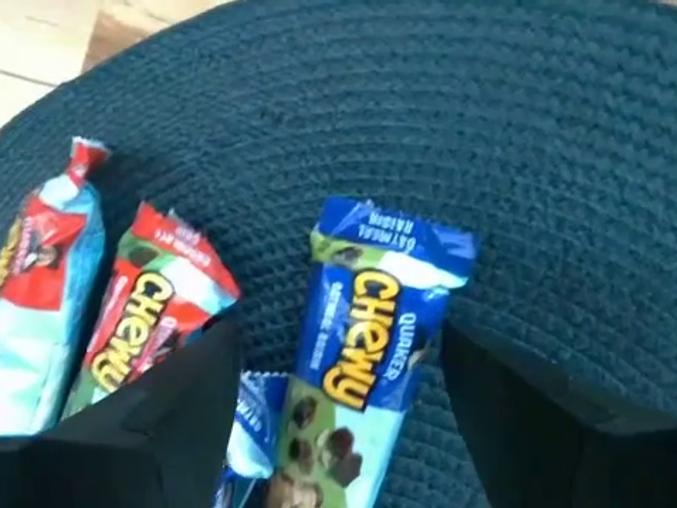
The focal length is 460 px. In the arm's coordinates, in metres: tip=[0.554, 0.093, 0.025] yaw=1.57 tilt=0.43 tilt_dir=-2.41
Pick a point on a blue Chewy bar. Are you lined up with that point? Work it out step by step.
Blue Chewy bar: at (369, 341)
Spot straight below the gripper: (347, 328)
Offset right in the picture ≈ 0.006 m
Offset up in the picture ≈ -0.003 m
Picture right, in the arm's axes = (cos(yaw), sin(yaw)) = (cos(1.57), sin(1.57)) = (0.001, 1.000)
Picture up, in the arm's axes = (-sin(yaw), cos(yaw)) = (-1.000, 0.001)
Move = offset right * picture right + offset up * picture up = 0.006 * (0.001, 1.000) + (-0.003) * (-1.000, 0.001) = (0.003, 0.006) m
Goal = tip + move = (0.554, 0.093) + (0.003, 0.006) = (0.557, 0.099) m
Distance to move = sqrt(0.003^2 + 0.006^2) = 0.007 m
Lined up (within 0.02 m)? 0.007 < 0.02, so yes
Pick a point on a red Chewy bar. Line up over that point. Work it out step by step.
Red Chewy bar: at (142, 334)
Spot straight below the gripper: (347, 328)
Offset right in the picture ≈ -0.058 m
Offset up in the picture ≈ -0.005 m
Picture right, in the arm's axes = (cos(yaw), sin(yaw)) = (cos(1.57), sin(1.57)) = (0.001, 1.000)
Picture up, in the arm's axes = (-sin(yaw), cos(yaw)) = (-1.000, 0.001)
Move = offset right * picture right + offset up * picture up = -0.058 * (0.001, 1.000) + (-0.005) * (-1.000, 0.001) = (0.005, -0.058) m
Goal = tip + move = (0.554, 0.093) + (0.005, -0.058) = (0.559, 0.035) m
Distance to move = sqrt(0.005^2 + (-0.058)^2) = 0.058 m
Lined up to begin with (within 0.02 m)? 0.058 >= 0.02, so no
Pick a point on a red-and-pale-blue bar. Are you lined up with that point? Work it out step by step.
Red-and-pale-blue bar: at (29, 304)
Spot straight below the gripper: (347, 328)
Offset right in the picture ≈ -0.095 m
Offset up in the picture ≈ 0.002 m
Picture right, in the arm's axes = (cos(yaw), sin(yaw)) = (cos(1.57), sin(1.57)) = (0.001, 1.000)
Picture up, in the arm's axes = (-sin(yaw), cos(yaw)) = (-1.000, 0.001)
Move = offset right * picture right + offset up * picture up = -0.095 * (0.001, 1.000) + 0.002 * (-1.000, 0.001) = (-0.002, -0.095) m
Goal = tip + move = (0.554, 0.093) + (-0.002, -0.095) = (0.552, -0.002) m
Distance to move = sqrt((-0.002)^2 + (-0.095)^2) = 0.095 m
Lined up (within 0.02 m)? 0.095 >= 0.02, so no
